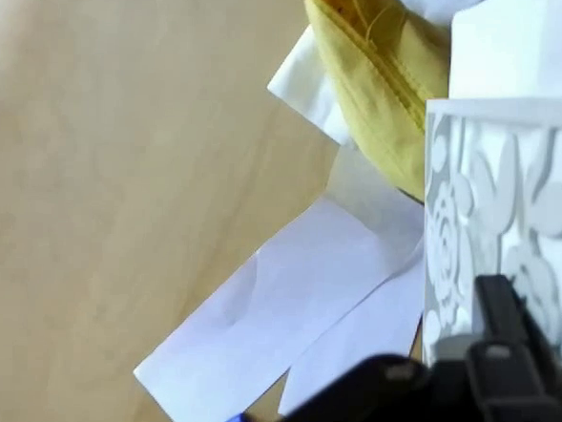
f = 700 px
the spot at pixel 407,294 z-depth: 45cm
nearer to lens (the spot at pixel 364,116 / the spot at pixel 276,158): the spot at pixel 364,116
far object the spot at pixel 189,56 vs the spot at pixel 507,254: the spot at pixel 189,56
the spot at pixel 189,56 distance from the spot at pixel 364,116: 16cm
the spot at pixel 248,142 depth: 49cm
